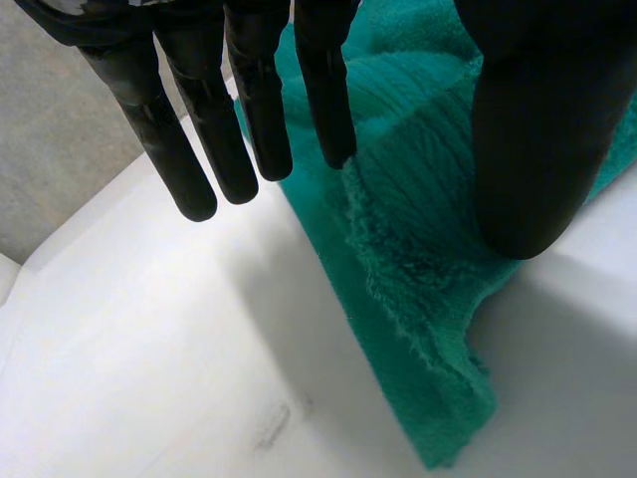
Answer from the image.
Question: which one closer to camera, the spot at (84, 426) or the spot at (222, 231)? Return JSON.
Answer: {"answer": "spot at (84, 426)"}

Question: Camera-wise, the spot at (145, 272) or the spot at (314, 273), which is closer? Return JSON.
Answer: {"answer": "spot at (314, 273)"}

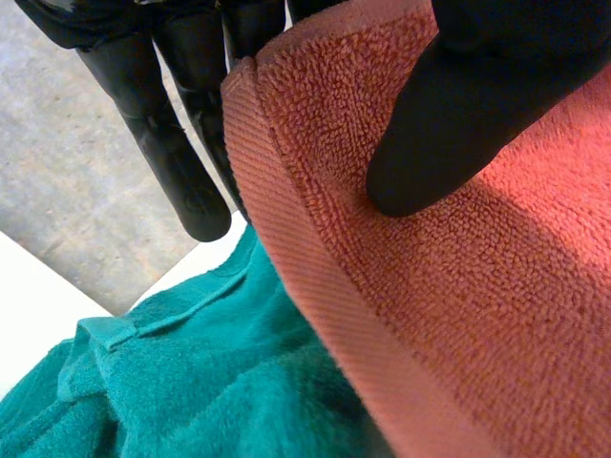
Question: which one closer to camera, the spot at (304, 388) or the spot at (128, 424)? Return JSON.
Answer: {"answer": "spot at (304, 388)"}

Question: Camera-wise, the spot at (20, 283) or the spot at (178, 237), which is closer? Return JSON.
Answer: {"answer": "spot at (20, 283)"}

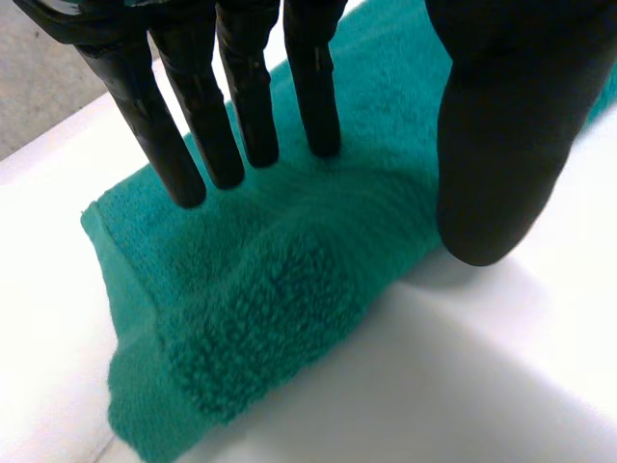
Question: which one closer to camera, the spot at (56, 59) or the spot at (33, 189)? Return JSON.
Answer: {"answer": "spot at (33, 189)"}

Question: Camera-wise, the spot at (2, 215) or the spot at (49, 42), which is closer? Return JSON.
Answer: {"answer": "spot at (2, 215)"}

